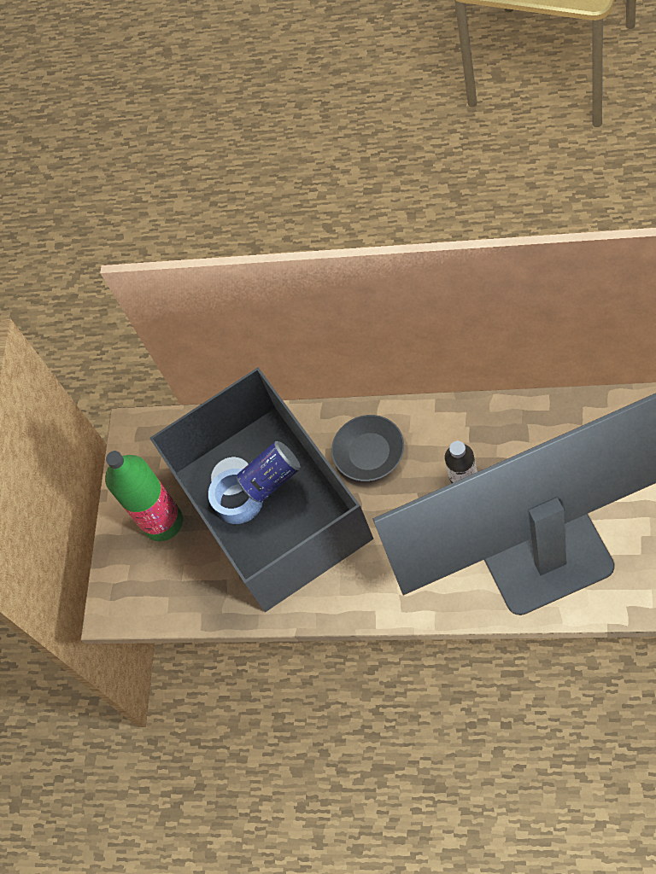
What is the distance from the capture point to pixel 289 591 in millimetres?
2542

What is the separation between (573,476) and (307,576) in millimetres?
603

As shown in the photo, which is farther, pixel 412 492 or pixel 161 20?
pixel 161 20

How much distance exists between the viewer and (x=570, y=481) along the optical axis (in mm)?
2213

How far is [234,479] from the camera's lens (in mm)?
2656

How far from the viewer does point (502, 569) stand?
97.99 inches

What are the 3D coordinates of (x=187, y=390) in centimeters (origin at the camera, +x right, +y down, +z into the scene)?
(-35.9, -11.9, 330.0)

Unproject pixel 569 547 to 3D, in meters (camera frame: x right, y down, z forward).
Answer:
(0.464, 0.213, 2.484)

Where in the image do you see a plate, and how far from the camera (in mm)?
(367, 447), 2665 mm

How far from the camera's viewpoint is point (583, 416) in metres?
2.612

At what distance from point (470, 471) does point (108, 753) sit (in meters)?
1.278

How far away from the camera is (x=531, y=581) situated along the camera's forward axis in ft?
8.097

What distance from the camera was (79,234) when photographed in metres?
3.942

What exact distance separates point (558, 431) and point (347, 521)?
19.21 inches

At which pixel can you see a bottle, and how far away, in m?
[143,496], 2.477 m

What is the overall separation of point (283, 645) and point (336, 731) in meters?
0.258

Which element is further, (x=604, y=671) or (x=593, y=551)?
(x=604, y=671)

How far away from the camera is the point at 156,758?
3.171m

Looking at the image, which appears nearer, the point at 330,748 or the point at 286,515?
the point at 286,515
